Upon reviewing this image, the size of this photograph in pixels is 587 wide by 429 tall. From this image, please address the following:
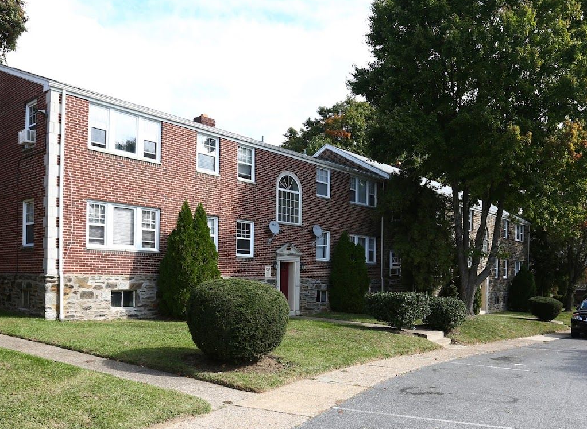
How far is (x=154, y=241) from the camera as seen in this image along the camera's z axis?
60.0 feet

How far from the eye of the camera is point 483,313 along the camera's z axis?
3645 cm

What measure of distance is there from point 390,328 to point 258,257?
577cm

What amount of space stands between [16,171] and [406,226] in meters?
17.3

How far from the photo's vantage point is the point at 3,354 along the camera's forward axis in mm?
9419

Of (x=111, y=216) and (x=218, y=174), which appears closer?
(x=111, y=216)

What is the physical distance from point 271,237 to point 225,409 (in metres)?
14.4

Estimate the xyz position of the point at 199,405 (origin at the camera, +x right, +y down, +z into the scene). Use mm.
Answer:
(-1333, 2686, 8074)

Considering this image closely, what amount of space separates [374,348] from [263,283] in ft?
16.5

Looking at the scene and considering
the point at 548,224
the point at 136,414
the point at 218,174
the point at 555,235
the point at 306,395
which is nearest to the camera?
the point at 136,414

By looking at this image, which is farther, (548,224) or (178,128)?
(548,224)

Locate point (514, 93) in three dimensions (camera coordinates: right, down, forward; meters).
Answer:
(8.65, -4.73, 22.58)

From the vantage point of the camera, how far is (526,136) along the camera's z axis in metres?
21.2

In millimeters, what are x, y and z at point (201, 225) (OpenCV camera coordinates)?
(-2999, 354, 18532)

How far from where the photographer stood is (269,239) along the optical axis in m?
22.4

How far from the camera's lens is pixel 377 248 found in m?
28.5

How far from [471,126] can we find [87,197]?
14762 mm

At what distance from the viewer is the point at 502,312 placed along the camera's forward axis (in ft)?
129

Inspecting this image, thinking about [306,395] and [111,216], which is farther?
[111,216]

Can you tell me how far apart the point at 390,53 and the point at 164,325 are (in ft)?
47.8

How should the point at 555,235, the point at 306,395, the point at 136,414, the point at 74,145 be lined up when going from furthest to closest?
the point at 555,235, the point at 74,145, the point at 306,395, the point at 136,414

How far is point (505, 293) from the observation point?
135ft

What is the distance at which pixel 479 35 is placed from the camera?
21.5 meters
